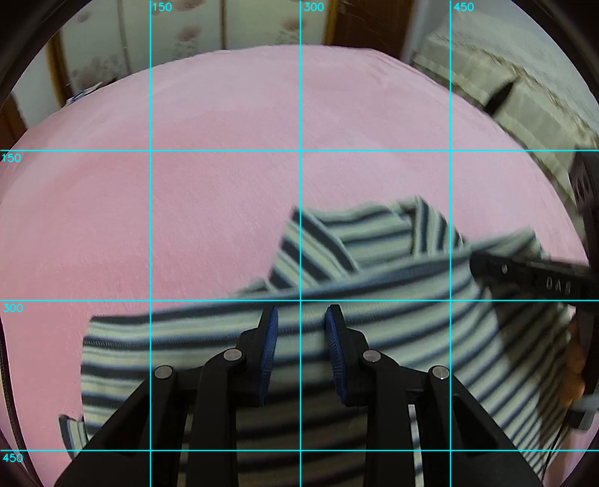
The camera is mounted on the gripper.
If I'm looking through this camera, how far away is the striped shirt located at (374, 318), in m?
0.112m
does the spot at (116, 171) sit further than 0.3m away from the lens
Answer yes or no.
No
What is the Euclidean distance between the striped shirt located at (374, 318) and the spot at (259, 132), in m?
0.180m
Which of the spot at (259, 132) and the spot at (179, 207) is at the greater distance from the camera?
The spot at (259, 132)
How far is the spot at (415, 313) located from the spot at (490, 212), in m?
0.150m
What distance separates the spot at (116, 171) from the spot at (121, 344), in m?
0.160m
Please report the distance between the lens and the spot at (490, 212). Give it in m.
0.164m
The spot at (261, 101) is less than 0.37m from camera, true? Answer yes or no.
Yes
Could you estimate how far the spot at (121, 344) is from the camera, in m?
0.090m
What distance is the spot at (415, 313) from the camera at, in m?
0.114m
